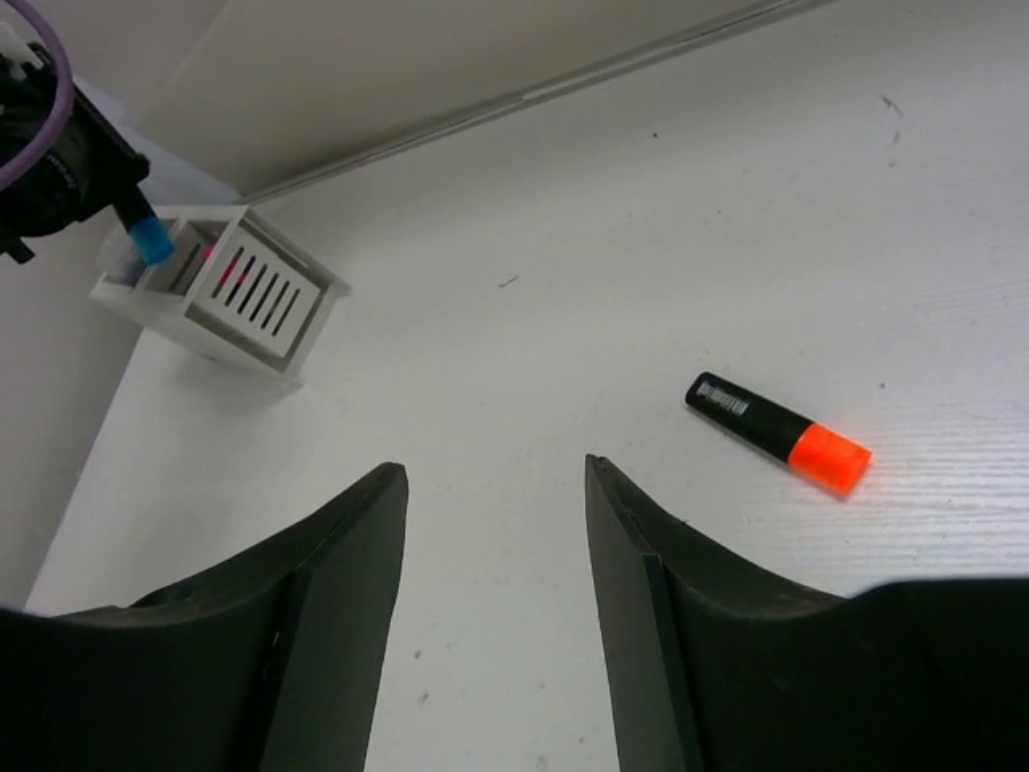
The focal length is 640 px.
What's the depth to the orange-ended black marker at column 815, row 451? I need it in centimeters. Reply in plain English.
From where the picture was taken, the orange-ended black marker at column 815, row 451 is about 33 centimeters away.
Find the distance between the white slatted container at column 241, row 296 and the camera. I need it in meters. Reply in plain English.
The white slatted container at column 241, row 296 sits 0.54 meters from the camera.
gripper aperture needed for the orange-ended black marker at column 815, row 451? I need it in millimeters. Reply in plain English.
The span of the orange-ended black marker at column 815, row 451 from edge to edge is 26 millimeters.
